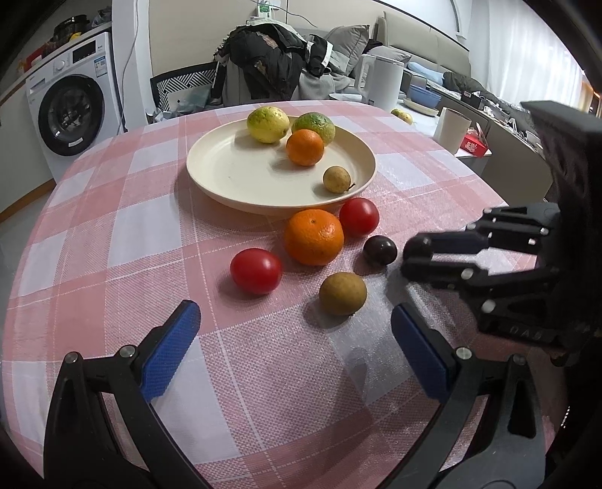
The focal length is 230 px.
Using depth, how far is the spot at pixel (449, 172) from the red box seen at (475, 145) (centimeters)? Return JSON.
=> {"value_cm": 56.2}
I'm trying to figure out how much farther back the spot at pixel (374, 46) is than the red box seen at (475, 145). Any idea (centimeters)? Return JSON.
=> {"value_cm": 65.0}
Along the viewing direction, how far away is the spot at pixel (367, 316) (centimeters)? Return JSON.
=> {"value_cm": 13.9}
Does the spot at pixel (449, 172) or the spot at pixel (109, 198) sit farther from the camera? Return JSON.
=> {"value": "spot at pixel (449, 172)"}
If I'm looking through this camera, how far away is the spot at pixel (334, 134) (centimeters)? Return JSON.
=> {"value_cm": 25.6}
